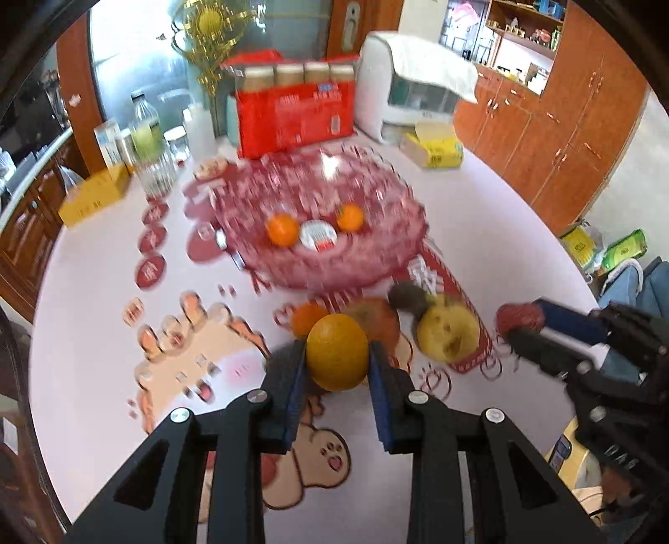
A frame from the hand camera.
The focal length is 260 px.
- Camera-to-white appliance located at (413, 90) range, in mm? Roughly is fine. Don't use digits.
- Four hundred fifty millimetres
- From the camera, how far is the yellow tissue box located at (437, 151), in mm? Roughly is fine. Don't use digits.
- Four hundred ninety-seven millimetres
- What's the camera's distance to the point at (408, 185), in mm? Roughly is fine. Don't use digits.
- Four hundred eighty millimetres
